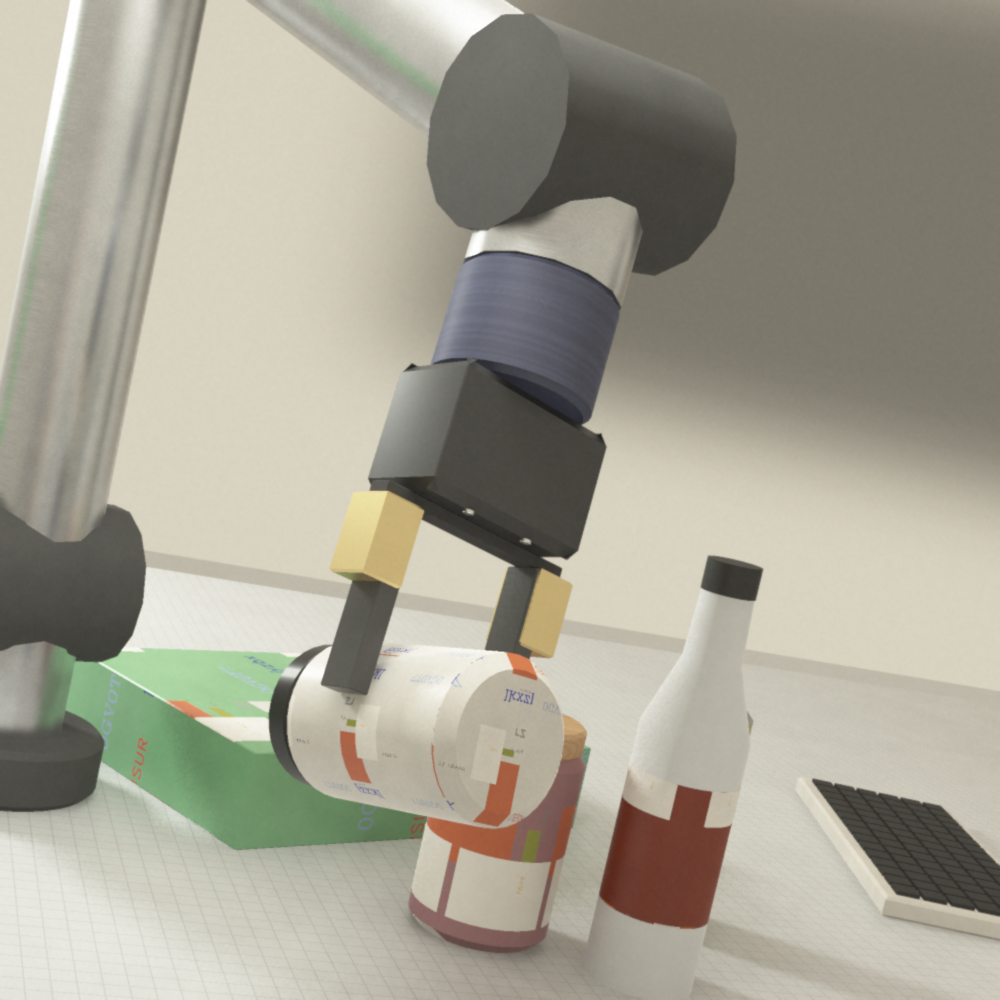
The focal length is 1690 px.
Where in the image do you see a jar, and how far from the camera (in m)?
(424, 733), 0.636 m

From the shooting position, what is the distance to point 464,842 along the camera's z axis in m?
0.892

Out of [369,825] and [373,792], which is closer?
[373,792]

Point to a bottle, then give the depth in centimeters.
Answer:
(678, 802), 87.3 centimeters

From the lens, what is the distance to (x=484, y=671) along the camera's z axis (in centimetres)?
64.4

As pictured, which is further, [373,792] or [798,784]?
[798,784]

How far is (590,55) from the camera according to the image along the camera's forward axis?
28.11 inches

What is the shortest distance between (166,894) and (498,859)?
0.570 ft

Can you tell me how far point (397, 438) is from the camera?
0.704 metres

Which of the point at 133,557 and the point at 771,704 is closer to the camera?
the point at 133,557

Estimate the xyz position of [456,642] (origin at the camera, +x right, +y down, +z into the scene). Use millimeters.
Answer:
(-45, 147, 1749)

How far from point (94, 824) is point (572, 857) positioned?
1.031 ft

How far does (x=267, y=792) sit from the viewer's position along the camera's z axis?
3.203 ft

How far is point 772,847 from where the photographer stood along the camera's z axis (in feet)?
4.045

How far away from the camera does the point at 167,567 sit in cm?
519.1

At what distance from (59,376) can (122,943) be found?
0.319 metres

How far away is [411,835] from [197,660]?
205 mm

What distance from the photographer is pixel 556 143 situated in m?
0.698

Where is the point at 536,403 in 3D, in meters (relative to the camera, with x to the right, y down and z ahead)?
(0.015, -0.041, 0.714)
